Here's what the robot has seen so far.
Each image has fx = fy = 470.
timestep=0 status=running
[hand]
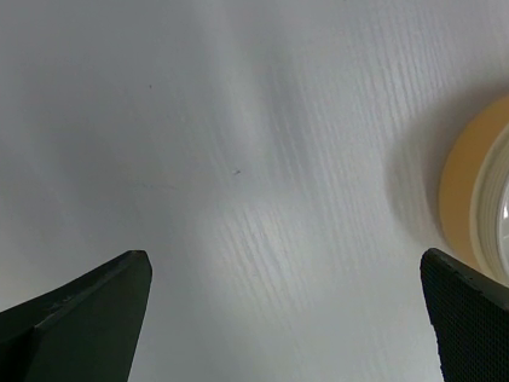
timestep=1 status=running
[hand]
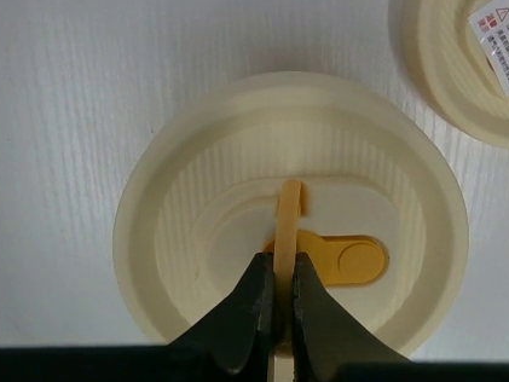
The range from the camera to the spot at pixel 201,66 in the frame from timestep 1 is 8.5 in.
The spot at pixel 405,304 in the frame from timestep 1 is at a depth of 6.0 in.
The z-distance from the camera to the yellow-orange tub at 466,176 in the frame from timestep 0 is 9.0 in.
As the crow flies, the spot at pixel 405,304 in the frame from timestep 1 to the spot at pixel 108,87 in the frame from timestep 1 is 6.2 in.
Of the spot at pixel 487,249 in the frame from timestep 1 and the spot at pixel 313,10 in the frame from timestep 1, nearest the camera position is the spot at pixel 313,10 in the frame from timestep 1.
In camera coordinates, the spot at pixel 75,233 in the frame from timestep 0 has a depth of 9.4 in.
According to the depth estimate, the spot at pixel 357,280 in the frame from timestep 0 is 10.4 in from the camera.
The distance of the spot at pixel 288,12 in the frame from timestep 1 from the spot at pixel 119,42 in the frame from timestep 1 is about 3.0 in.
